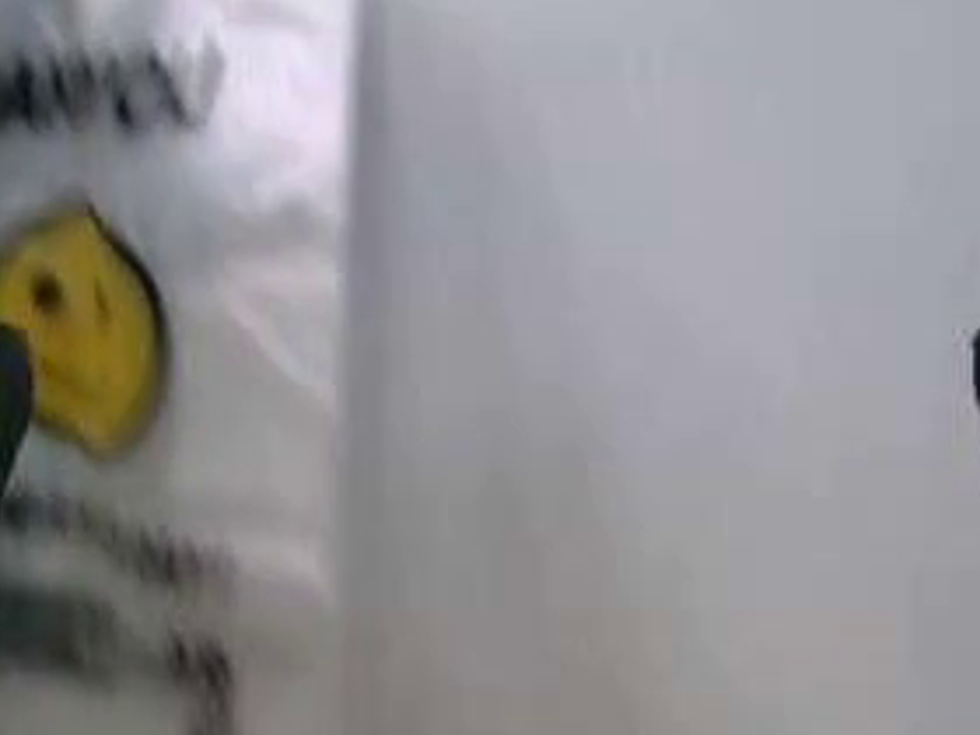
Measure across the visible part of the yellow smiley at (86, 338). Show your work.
Actual size ≈ 10.4 cm
Opposite edges: (22, 229), (141, 431)
Size in pixels = √((141 − 22)² + (431 − 229)²) = 234 px
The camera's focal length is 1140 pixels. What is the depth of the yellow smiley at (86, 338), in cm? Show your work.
Distance from the camera = focal length × actual size / size in pixels = 1140 × 10.4 / 234 = 50.7 cm
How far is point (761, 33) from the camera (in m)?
0.484
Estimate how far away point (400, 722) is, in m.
0.537
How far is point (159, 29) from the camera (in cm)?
47.7
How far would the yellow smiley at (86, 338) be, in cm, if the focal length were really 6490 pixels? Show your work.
Distance from the camera = focal length × actual size / size in pixels = 6490 × 10.4 / 234 = 288.4 cm
